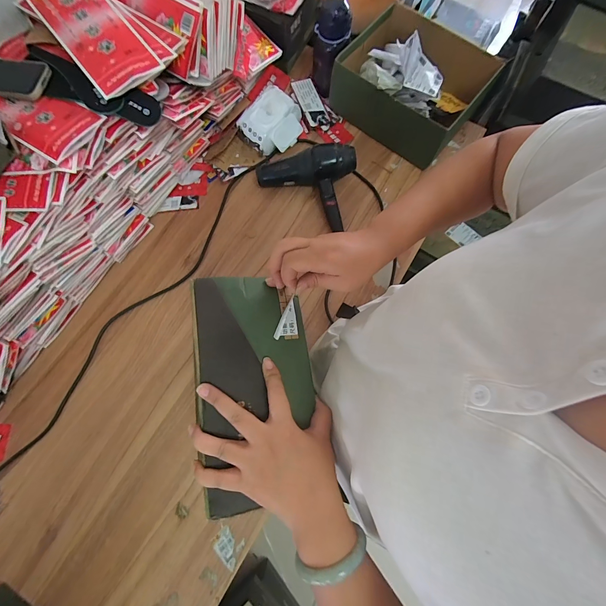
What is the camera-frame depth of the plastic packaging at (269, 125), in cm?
72.8
